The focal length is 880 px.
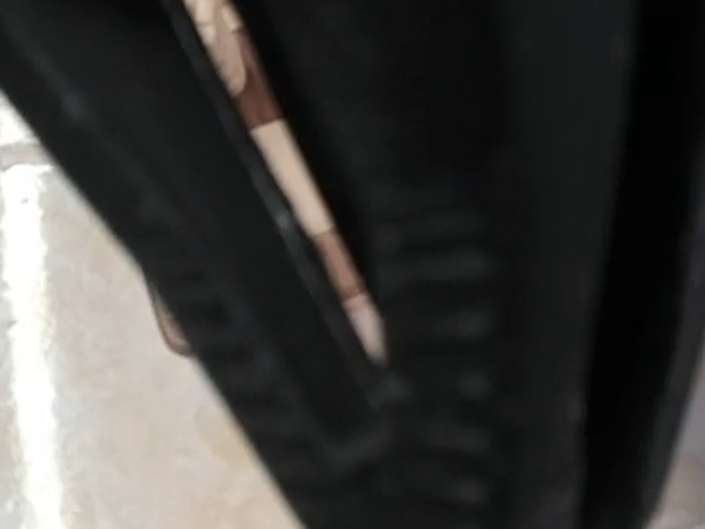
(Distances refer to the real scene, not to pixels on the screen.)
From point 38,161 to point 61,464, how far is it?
0.300 feet

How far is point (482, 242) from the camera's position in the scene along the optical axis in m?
0.044

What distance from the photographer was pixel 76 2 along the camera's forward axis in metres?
0.058

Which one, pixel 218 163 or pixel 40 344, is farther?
pixel 40 344

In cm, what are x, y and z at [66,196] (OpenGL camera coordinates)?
(-8.6, 2.0, -25.9)

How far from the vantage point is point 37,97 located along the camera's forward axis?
6.0 centimetres

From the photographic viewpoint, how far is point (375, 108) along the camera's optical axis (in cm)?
4.3

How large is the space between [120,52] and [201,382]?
19.7cm

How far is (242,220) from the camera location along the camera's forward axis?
0.209 ft

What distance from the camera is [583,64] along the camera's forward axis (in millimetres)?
41

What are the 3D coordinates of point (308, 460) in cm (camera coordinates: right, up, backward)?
(-0.3, -1.4, -6.3)

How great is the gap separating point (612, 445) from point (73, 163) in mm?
46

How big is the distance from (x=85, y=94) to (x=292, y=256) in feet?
0.063

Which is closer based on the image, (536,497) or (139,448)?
(536,497)

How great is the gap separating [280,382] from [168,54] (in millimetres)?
25

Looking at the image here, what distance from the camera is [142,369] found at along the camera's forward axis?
0.249m

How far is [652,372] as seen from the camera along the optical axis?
6.3cm

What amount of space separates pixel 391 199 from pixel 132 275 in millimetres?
219

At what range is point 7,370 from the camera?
0.248 metres

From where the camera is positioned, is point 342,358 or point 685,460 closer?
point 342,358

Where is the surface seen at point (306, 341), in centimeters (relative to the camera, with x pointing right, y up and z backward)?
(-0.3, -0.6, -6.4)
